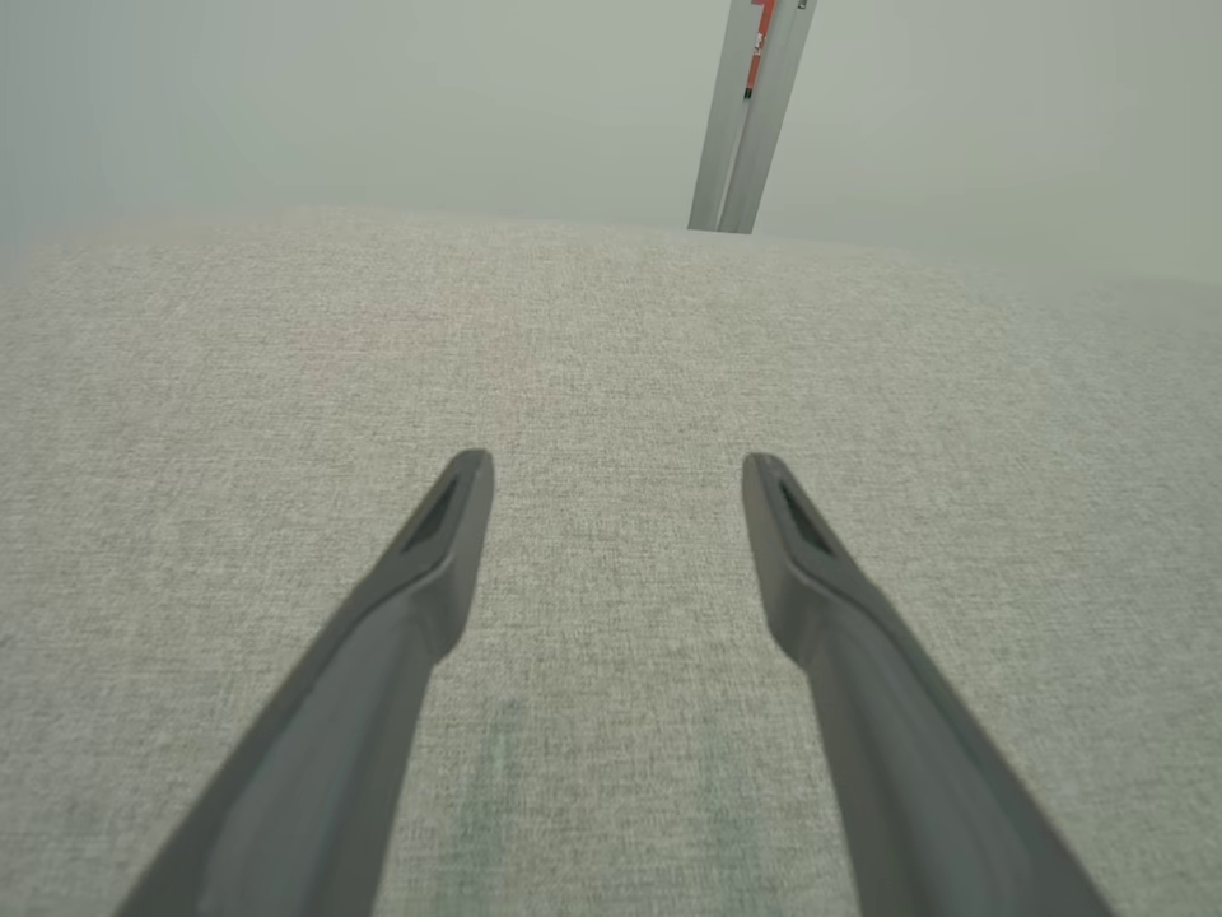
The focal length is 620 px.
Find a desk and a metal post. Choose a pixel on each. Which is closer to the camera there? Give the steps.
Desk: at (166, 447), depth ~ 19.5 cm
Metal post: at (745, 116), depth ~ 62.5 cm
Compare the depths: 19.5 < 62.5
Closer: desk
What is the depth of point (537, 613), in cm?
16.4
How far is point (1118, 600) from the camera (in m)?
0.186
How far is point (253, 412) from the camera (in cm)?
21.1
